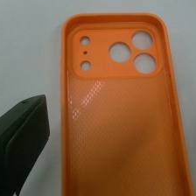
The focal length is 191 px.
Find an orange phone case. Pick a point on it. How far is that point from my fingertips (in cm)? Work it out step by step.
Where the fingertips would meet: pixel (127, 103), depth ≈ 11.4 cm
Orange phone case: pixel (124, 117), depth ≈ 12.8 cm
Forward = object depth − fingertip depth = 12.8 − 11.4 = 1.4 cm
Right of the fingertips ≈ -0.1 cm
Down from the fingertips ≈ 1.0 cm
Distance = √(forward² + right² + down²) = √(1.4² + (-0.1)² + 1.0²) = 1.7 cm
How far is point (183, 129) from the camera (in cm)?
13.1
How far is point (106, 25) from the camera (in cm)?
14.4
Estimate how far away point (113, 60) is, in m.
0.140
